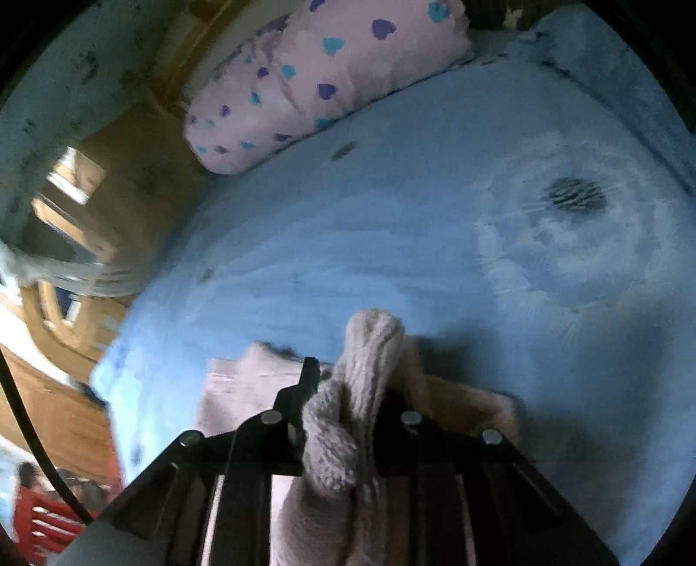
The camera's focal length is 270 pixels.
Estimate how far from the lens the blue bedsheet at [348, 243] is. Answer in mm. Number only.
253
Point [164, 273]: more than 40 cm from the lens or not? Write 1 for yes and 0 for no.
1
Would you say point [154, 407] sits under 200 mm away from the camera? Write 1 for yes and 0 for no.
0
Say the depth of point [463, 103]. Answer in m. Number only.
0.257
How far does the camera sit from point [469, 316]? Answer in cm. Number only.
14.4
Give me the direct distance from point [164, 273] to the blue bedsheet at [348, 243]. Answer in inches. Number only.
36.8
